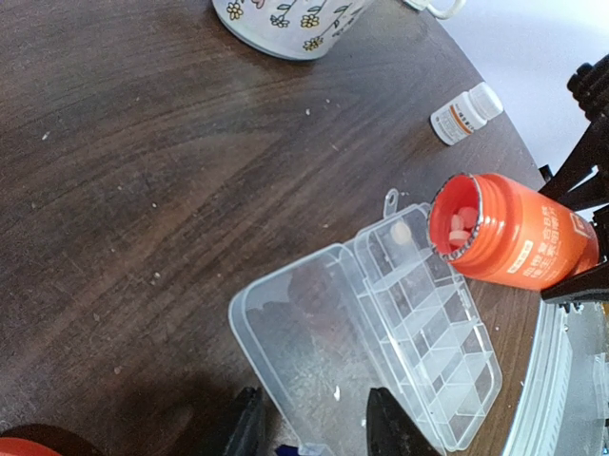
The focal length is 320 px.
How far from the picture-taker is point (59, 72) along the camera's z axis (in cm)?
9.5

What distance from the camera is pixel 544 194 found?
0.501 ft

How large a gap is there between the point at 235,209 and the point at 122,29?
11.4cm

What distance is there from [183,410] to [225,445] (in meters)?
0.039

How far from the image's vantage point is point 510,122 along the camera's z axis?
446mm

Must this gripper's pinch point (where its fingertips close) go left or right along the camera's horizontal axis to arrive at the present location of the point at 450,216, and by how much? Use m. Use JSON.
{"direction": "right", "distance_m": 0.064}

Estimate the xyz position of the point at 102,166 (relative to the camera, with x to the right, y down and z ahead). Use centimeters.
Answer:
(-7.8, -2.6, 9.9)

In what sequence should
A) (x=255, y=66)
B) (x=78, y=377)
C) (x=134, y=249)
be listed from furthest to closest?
(x=255, y=66)
(x=134, y=249)
(x=78, y=377)

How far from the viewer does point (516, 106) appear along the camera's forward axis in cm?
47.1

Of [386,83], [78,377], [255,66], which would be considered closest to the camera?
[78,377]

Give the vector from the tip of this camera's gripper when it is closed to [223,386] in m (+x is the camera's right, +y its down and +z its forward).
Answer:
(-0.032, -0.001, 0.008)

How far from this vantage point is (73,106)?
0.097 metres

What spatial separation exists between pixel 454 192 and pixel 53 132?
0.570 ft

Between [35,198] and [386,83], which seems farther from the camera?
[386,83]

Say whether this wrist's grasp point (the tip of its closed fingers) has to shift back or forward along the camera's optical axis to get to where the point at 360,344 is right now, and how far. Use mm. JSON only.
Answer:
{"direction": "forward", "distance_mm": 44}

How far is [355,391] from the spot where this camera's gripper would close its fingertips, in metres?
0.041

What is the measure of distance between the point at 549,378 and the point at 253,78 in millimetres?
381

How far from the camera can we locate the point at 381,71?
23.4 centimetres

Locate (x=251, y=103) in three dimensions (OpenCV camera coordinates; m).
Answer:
(-0.030, -0.067, 0.148)

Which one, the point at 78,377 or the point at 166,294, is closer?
the point at 78,377

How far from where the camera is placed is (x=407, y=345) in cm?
15.0

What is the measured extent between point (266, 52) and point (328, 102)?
0.048 m

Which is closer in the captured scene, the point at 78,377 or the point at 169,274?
the point at 78,377

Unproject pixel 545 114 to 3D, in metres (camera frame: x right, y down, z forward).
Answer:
(0.422, -0.224, 0.445)

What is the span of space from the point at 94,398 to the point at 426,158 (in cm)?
24.0

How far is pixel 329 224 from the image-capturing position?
0.493 feet

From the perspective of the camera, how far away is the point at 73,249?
0.086m
